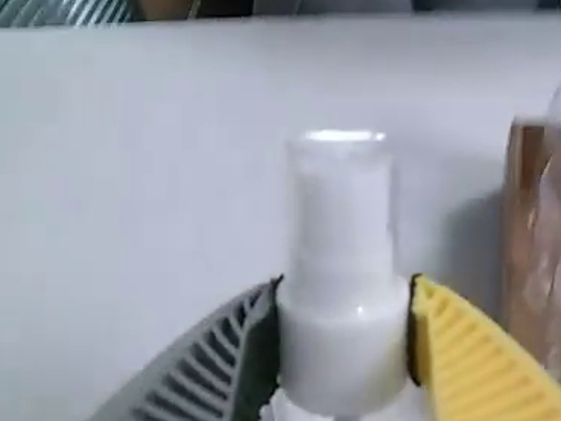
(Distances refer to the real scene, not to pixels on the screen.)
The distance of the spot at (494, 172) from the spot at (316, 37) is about 155 millimeters.
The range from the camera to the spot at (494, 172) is 354 millimeters.
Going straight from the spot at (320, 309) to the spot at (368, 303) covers 8 millimeters.
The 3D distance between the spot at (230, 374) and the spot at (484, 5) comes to 455 millimeters.
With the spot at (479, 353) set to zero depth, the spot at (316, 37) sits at 339 millimeters.
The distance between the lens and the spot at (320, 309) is 113 millimeters.
